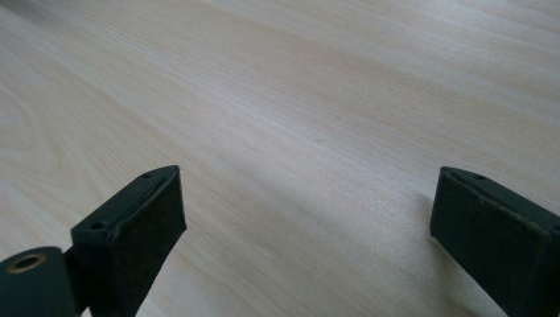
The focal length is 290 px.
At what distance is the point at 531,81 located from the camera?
4.56 inches

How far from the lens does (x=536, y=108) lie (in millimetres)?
111

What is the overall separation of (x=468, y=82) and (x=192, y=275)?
0.460 ft

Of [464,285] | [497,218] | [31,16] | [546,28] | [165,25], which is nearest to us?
[497,218]

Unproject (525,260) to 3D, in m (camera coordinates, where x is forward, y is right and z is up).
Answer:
(0.060, 0.052, -0.022)

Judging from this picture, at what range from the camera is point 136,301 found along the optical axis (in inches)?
2.68

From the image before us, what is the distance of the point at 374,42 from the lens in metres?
0.140

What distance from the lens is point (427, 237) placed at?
102 millimetres

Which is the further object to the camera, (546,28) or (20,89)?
(20,89)

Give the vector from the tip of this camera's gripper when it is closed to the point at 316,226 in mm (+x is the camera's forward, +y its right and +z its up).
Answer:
(-1, 6, -18)

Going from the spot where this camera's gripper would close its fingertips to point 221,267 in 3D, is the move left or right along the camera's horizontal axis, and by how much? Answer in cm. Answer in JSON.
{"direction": "left", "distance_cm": 3.2}

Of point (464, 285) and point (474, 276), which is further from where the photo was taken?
point (464, 285)

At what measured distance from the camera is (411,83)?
0.127 meters

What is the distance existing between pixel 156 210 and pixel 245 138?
6.5 cm

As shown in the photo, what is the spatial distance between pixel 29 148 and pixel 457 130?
218mm

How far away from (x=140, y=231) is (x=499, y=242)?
0.278ft

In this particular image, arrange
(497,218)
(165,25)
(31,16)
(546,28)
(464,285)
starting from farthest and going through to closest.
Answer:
(31,16) → (165,25) → (546,28) → (464,285) → (497,218)

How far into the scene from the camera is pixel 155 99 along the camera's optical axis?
0.155 m

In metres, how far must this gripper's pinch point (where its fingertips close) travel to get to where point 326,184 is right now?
0.012

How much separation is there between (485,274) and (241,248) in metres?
0.080

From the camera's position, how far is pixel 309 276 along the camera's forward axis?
10.5 centimetres

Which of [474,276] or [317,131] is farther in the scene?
[317,131]

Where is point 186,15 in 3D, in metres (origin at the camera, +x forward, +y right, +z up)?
(0.177, -0.057, 0.090)

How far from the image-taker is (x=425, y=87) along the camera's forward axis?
12.4cm

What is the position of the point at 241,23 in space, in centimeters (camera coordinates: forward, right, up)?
(16.4, -2.2, 7.8)

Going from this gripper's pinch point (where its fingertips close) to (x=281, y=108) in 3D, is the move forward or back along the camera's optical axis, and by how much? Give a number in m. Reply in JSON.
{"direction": "forward", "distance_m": 0.023}

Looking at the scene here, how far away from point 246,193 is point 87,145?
9.6cm
